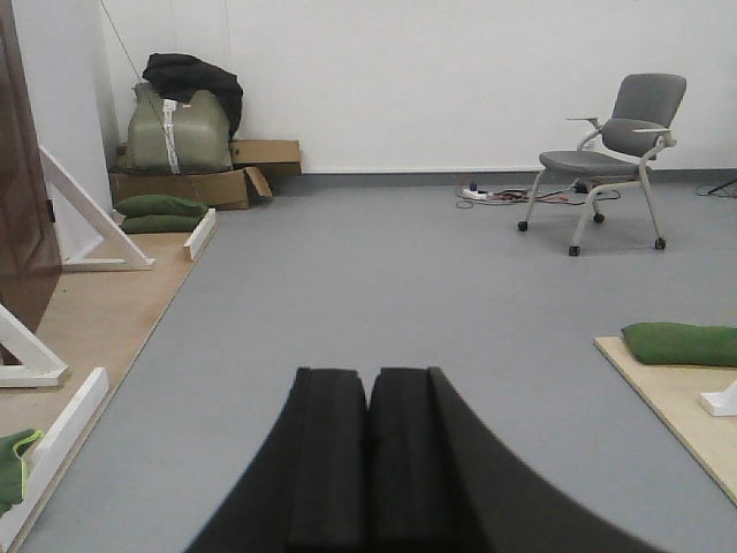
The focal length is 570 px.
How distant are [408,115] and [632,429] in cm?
284.6

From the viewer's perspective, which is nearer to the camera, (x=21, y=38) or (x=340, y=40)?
(x=21, y=38)

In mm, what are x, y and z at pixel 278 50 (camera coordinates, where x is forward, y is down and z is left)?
(3775, -1358, 593)

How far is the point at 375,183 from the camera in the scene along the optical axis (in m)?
4.156

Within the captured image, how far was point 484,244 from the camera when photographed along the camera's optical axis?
9.800ft

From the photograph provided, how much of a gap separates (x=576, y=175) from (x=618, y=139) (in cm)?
43.7

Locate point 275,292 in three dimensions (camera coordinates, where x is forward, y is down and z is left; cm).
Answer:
(241.5, 14.9, 39.1)

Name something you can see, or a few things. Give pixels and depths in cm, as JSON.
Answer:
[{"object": "white brace", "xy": [86, 205], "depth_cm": 246.9}, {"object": "brown door", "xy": [25, 196], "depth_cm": 212.7}]

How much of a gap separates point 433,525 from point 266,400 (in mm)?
1667

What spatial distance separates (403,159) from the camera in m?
4.094

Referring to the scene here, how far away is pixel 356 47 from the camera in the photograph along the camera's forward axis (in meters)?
3.795

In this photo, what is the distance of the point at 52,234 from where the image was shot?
2444mm

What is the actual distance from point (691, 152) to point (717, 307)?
2.313 meters

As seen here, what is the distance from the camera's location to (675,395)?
1698mm

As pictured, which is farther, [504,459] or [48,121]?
[48,121]

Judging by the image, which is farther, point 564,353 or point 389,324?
point 389,324

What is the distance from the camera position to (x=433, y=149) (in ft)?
13.371

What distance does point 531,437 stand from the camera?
60.36 inches
